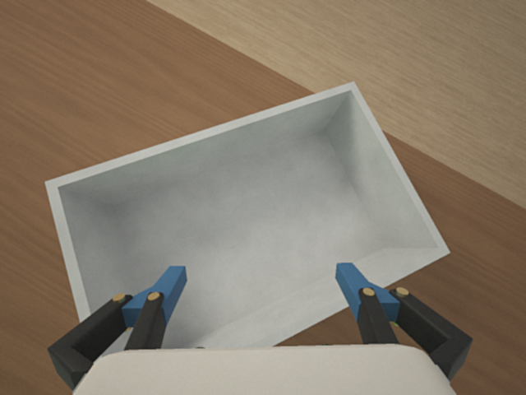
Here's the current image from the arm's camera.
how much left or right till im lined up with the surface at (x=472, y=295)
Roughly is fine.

right: 27 cm

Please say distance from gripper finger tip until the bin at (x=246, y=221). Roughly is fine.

15 cm

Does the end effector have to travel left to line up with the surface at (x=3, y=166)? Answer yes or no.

yes

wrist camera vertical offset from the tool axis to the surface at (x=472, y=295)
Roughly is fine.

down: 13 cm

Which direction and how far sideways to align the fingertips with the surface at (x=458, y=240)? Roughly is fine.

right: 26 cm

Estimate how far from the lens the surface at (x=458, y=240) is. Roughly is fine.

30 cm

